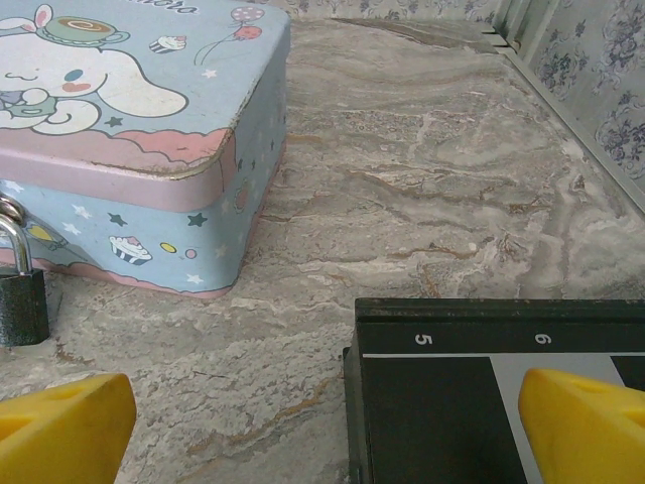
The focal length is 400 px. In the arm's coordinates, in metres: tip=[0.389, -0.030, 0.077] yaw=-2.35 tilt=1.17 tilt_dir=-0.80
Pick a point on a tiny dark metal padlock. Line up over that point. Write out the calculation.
Tiny dark metal padlock: pixel (20, 303)
Where the gripper would land: (318, 455)
Offset right in the image ≈ -0.112 m
Offset up in the image ≈ 0.045 m
Image right, in the arm's axes = (cos(yaw), sin(yaw)) = (cos(-2.35), sin(-2.35)) = (-0.703, -0.711)
Image up, in the arm's axes = (-sin(yaw), cos(yaw)) = (0.711, -0.703)
Move = offset right × image right + offset up × image up = -0.112 × (-0.703, -0.711) + 0.045 × (0.711, -0.703) = (0.111, 0.048) m
New position = tip + move = (0.389, -0.030) + (0.111, 0.048) = (0.500, 0.018) m
Length of the move = √(0.111² + 0.048²) = 0.121 m
Already lined up (within 0.02 m)? 0.121 ≥ 0.02, so no
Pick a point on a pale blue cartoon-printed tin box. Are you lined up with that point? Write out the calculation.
Pale blue cartoon-printed tin box: pixel (151, 151)
Where the gripper would land: (318, 455)
Offset right in the image ≈ -0.055 m
Offset up in the image ≈ 0.067 m
Image right, in the arm's axes = (cos(yaw), sin(yaw)) = (cos(-2.35), sin(-2.35)) = (-0.703, -0.711)
Image up, in the arm's axes = (-sin(yaw), cos(yaw)) = (0.711, -0.703)
Move = offset right × image right + offset up × image up = -0.055 × (-0.703, -0.711) + 0.067 × (0.711, -0.703) = (0.086, -0.008) m
New position = tip + move = (0.389, -0.030) + (0.086, -0.008) = (0.475, -0.038) m
Length of the move = √(0.086² + (-0.008)²) = 0.086 m
Lined up (within 0.02 m)? 0.086 ≥ 0.02, so no
